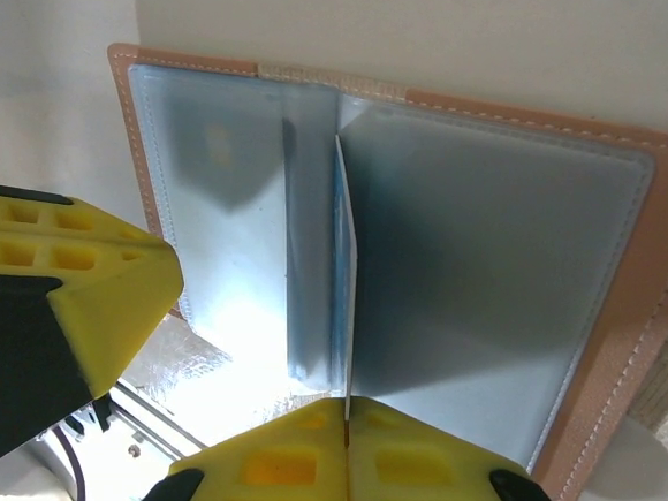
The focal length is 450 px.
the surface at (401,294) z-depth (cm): 11.5
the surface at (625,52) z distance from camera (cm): 7.2
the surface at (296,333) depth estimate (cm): 13.2
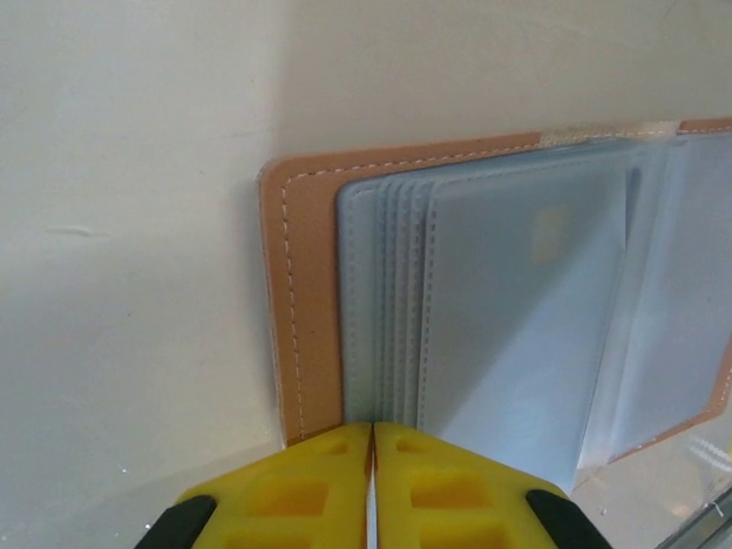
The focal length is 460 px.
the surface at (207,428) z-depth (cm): 8.0
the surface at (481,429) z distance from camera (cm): 10.4
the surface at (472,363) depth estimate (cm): 9.7
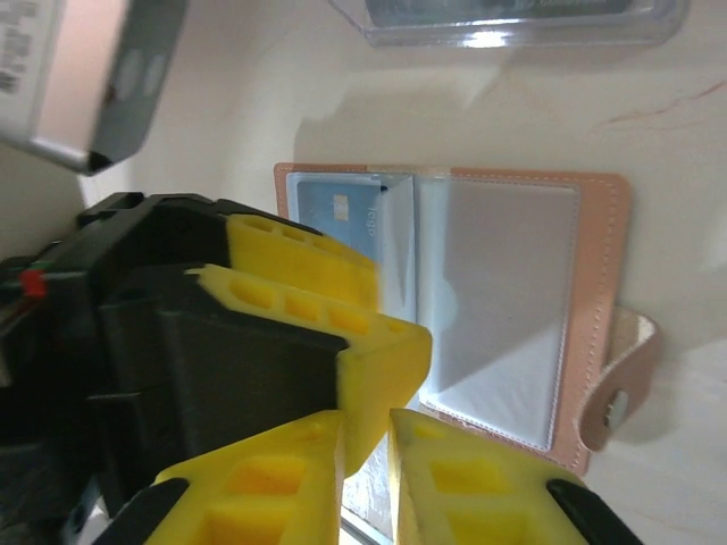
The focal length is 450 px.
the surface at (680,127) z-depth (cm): 11.9
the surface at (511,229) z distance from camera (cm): 15.6
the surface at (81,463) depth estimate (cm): 9.0
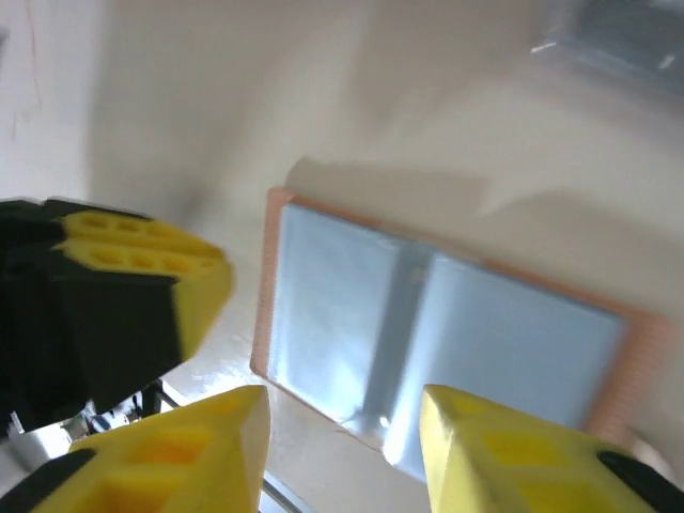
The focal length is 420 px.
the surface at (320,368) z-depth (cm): 20.5
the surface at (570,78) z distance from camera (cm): 12.5
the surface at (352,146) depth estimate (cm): 17.3
